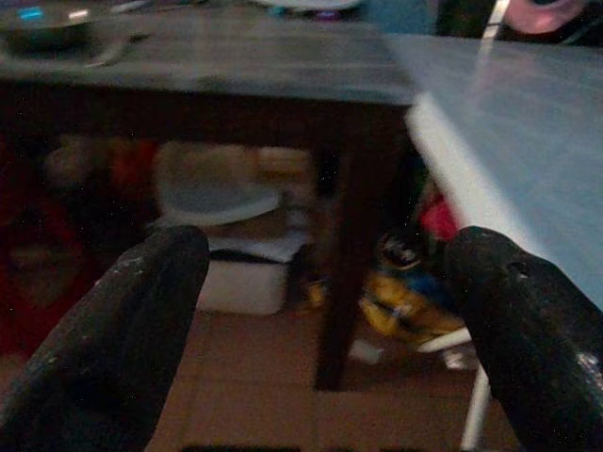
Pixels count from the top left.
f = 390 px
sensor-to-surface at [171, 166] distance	96.4 centimetres.
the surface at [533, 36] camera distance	66.2 centimetres.
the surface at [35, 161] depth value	83.0 centimetres.
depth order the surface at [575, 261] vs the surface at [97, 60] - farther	The surface at [97, 60].
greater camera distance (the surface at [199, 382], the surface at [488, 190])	The surface at [199, 382].
